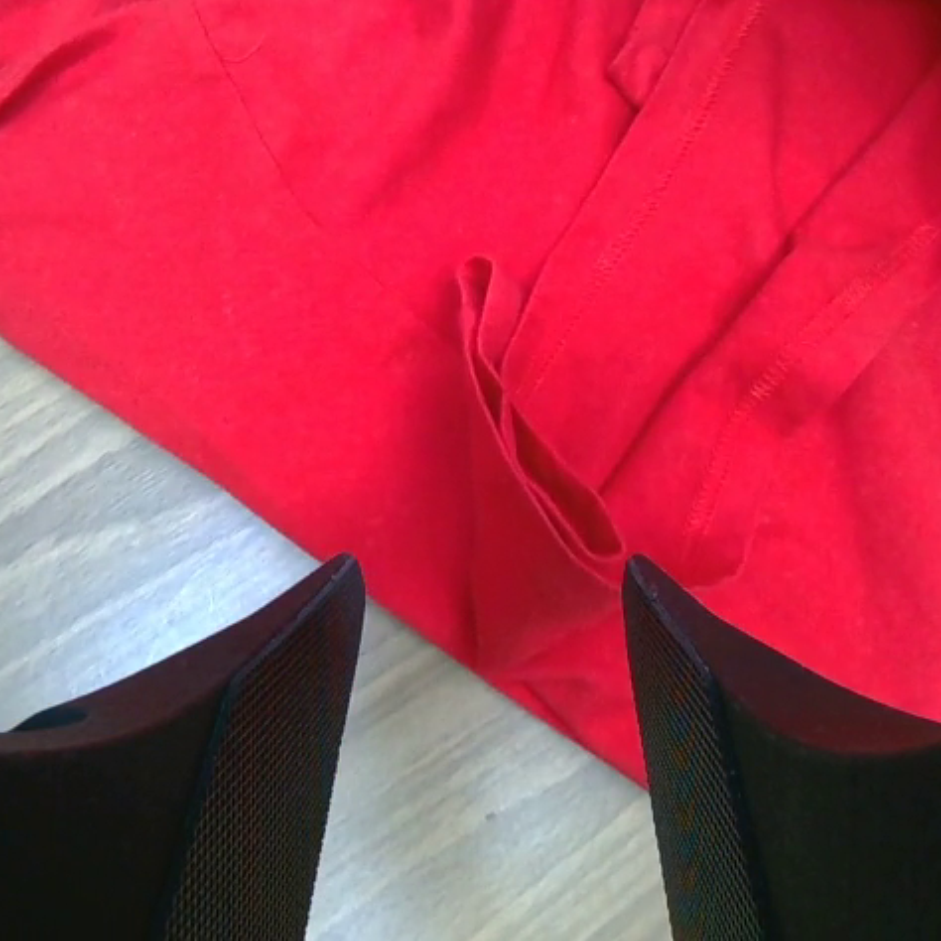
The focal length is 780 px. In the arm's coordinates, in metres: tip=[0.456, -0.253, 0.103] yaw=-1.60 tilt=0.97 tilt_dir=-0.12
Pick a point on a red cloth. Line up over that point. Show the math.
Red cloth: pixel (519, 286)
Spot straight below the gripper: (470, 565)
Error right in the picture ≈ 0.015 m
Error up in the picture ≈ 0.078 m
Picture right, in the arm's axes = (cos(yaw), sin(yaw)) = (cos(-1.60), sin(-1.60)) = (-0.029, -1.000)
Picture up, in the arm's axes = (-sin(yaw), cos(yaw)) = (1.000, -0.029)
Move = error right × picture right + error up × picture up = 0.015 × (-0.029, -1.000) + 0.078 × (1.000, -0.029) = (0.078, -0.017) m
Target = tip + move = (0.456, -0.253) + (0.078, -0.017) = (0.534, -0.270) m
Distance to move = √(0.078² + (-0.017)²) = 0.080 m
Lined up before the move (within 0.02 m)? 0.080 ≥ 0.02, so no
